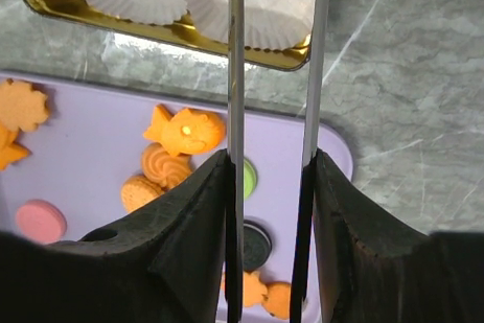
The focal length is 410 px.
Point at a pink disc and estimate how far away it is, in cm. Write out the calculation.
Location: (42, 223)
Opposite edges: (18, 210), (63, 232)
Size in the image = √((63 - 18)² + (232 - 210)²) = 50 px
Physical size ≈ 4.6 cm
Distance from the camera = focal length × physical size / size in the image = 410 × 4.6 / 50 = 37.7 cm
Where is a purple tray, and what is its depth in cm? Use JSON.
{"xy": [86, 150], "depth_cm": 33.5}
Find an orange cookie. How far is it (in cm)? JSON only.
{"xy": [19, 106], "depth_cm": 30.8}
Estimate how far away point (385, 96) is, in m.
0.286
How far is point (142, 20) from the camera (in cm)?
26.6
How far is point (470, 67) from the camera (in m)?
0.270
